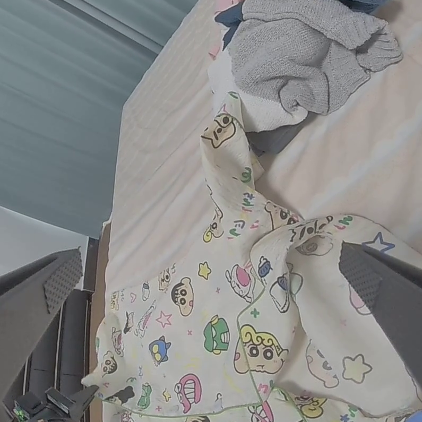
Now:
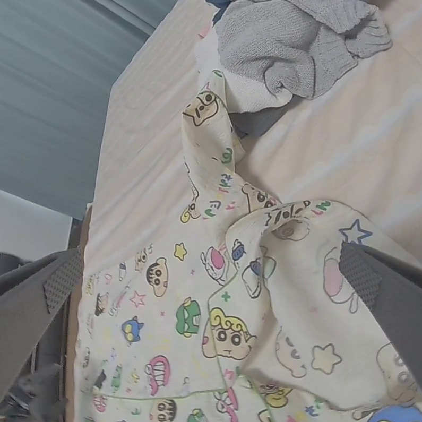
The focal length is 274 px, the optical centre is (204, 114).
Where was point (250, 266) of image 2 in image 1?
[278, 282]
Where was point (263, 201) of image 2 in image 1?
[286, 218]
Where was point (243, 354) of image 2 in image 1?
[276, 368]
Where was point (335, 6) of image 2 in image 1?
[345, 23]
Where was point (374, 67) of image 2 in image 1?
[386, 80]
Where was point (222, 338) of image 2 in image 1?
[254, 353]
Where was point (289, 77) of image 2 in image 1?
[303, 94]
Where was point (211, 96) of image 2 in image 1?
[227, 118]
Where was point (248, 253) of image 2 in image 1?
[274, 269]
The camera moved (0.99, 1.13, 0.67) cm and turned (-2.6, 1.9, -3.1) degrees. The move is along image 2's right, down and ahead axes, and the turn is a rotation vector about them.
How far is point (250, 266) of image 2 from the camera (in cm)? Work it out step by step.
In image 1: (278, 282)
Lens distortion: too large to triangulate
Depth by eye ~ 19.8 cm
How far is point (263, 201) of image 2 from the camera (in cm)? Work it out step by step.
In image 1: (286, 218)
Lens distortion: too large to triangulate
Depth by eye ~ 26.5 cm
